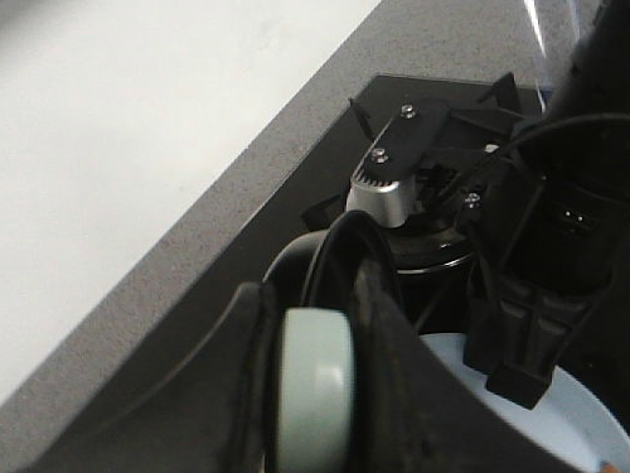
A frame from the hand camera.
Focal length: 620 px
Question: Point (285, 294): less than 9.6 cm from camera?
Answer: No

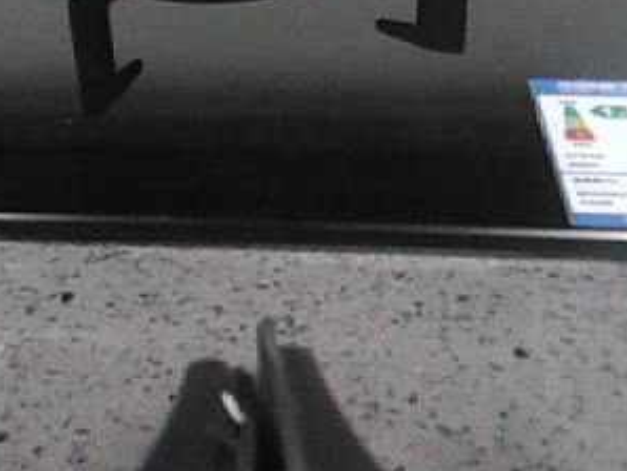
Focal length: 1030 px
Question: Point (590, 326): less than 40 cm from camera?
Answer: Yes

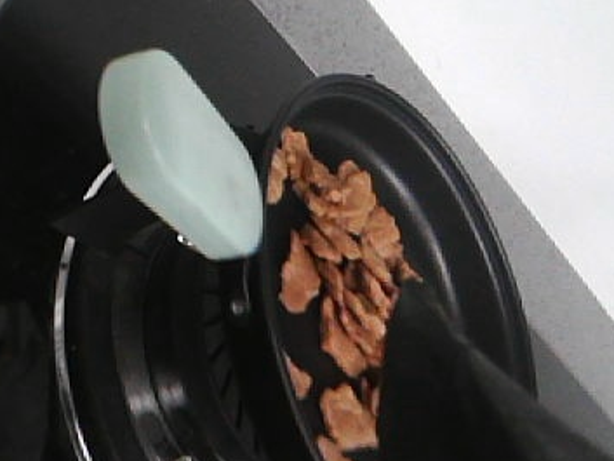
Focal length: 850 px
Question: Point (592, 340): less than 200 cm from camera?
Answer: Yes

